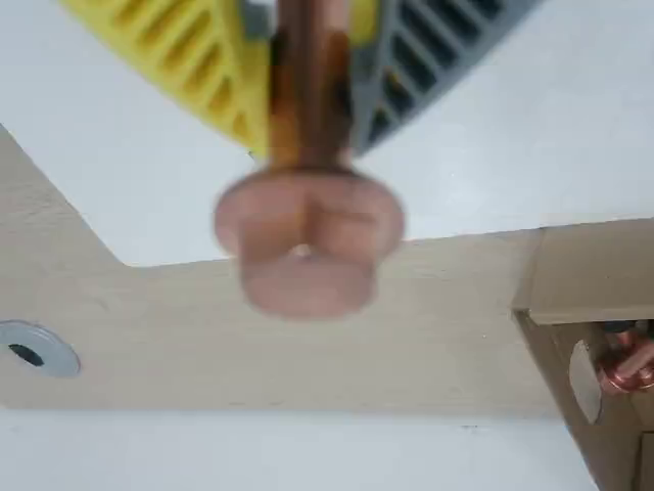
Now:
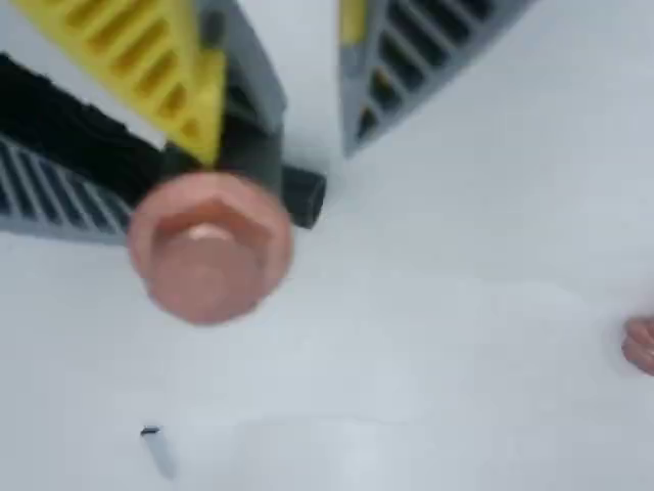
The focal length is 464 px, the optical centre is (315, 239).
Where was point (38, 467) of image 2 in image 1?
out of view
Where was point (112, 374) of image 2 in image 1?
out of view
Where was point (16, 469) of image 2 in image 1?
out of view
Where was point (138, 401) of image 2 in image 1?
out of view
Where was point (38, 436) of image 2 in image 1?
out of view
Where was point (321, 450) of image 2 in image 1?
out of view
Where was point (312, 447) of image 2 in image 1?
out of view
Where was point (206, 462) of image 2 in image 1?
out of view
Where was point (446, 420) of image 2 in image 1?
out of view
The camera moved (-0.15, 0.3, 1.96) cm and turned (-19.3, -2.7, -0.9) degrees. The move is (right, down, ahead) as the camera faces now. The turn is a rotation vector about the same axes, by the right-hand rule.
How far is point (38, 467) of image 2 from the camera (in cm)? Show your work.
In image 1: out of view, so can't triangulate
Depth by eye ≈ 23.2 cm
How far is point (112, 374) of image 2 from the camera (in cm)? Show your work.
In image 1: out of view, so can't triangulate
Depth by eye ≈ 26.5 cm
